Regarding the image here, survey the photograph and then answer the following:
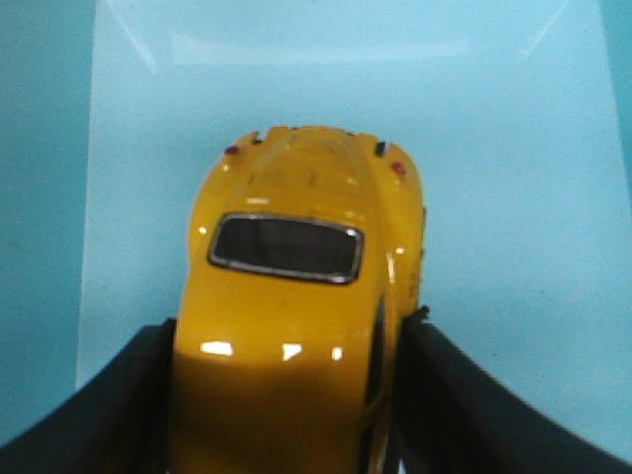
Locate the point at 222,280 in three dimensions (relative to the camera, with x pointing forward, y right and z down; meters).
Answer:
(0.107, -0.017, 0.008)

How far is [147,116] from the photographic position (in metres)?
0.263

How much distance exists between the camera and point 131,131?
26.1 centimetres

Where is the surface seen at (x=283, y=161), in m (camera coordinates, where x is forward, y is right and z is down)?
(0.120, -0.007, -0.015)

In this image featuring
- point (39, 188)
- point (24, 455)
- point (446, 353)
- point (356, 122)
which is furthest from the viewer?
point (356, 122)

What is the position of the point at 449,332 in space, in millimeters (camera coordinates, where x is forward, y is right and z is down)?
(246, 53, 38)

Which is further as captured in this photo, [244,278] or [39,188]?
[39,188]

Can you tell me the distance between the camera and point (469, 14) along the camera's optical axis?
0.271m

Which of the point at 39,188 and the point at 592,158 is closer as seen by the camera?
the point at 39,188

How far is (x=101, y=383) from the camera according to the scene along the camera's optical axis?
9.2 centimetres

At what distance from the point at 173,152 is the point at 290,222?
0.535 feet

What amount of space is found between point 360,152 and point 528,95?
0.540ft

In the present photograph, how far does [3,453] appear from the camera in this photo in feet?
0.238

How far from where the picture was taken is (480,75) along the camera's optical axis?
266 mm

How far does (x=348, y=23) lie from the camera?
27.1cm

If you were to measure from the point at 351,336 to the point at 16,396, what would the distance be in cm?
14.2

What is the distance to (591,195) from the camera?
0.255m

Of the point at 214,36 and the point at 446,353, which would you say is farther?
the point at 214,36

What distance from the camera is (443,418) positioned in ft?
0.311

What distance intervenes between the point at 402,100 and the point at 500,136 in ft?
0.143

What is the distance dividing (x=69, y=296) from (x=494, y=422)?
0.191m

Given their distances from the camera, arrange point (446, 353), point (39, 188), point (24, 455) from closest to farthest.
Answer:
point (24, 455), point (446, 353), point (39, 188)

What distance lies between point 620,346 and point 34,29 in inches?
9.73
